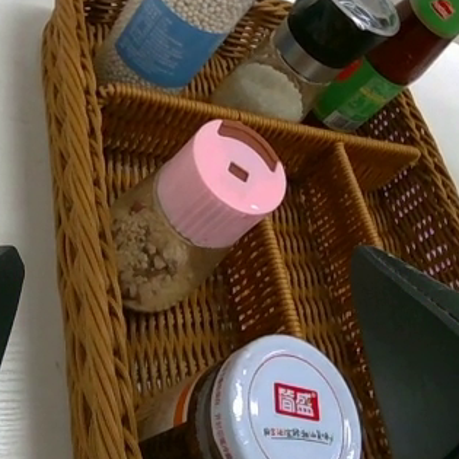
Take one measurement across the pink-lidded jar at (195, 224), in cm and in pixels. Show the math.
Real size ≈ 5.0 cm
Opposite edges: (153, 174), (224, 257)
Size in pixels = √((224 − 153)² + (257 − 174)²) = 109 px
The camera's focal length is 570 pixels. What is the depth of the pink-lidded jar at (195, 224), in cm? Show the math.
Distance = focal length × real size ÷ size in pixels = 570 × 5.0 ÷ 109 = 26.1 cm
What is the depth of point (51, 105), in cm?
33.8
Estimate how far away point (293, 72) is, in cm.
35.7
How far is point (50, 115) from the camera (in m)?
0.341
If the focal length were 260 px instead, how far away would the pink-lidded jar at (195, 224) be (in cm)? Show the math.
Distance = focal length × real size ÷ size in pixels = 260 × 5.0 ÷ 109 = 11.9 cm
